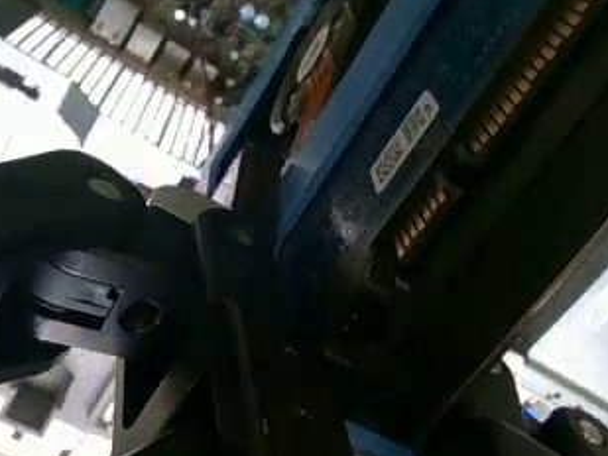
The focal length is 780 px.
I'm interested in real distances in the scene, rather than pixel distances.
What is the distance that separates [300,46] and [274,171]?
4.4 cm

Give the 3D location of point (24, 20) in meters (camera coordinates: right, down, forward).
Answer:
(-0.132, -0.098, 0.370)

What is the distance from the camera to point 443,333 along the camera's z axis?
0.355 feet

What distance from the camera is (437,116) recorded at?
0.357 ft

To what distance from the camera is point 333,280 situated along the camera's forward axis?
0.116 metres

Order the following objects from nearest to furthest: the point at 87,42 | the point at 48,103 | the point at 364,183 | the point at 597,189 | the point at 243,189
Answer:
the point at 597,189
the point at 364,183
the point at 243,189
the point at 48,103
the point at 87,42

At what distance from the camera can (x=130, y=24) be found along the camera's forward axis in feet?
1.352

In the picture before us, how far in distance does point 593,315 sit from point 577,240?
281mm

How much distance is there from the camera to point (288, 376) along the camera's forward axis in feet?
0.296

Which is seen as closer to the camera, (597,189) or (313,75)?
(597,189)

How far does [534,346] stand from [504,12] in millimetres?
287

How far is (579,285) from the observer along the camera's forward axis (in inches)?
14.17

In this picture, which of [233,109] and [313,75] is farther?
[233,109]

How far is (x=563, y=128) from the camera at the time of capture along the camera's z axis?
9.6cm

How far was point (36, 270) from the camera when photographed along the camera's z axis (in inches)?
3.93

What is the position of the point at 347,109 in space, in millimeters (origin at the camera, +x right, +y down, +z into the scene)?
(7, -20, 134)

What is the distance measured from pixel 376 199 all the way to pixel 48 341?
0.165ft

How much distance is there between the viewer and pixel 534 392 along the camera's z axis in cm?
37.5

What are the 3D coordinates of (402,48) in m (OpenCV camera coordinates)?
(0.016, -0.029, 0.126)

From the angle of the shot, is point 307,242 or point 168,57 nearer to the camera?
point 307,242

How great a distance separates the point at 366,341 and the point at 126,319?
0.034 meters

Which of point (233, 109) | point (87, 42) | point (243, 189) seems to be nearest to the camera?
point (243, 189)
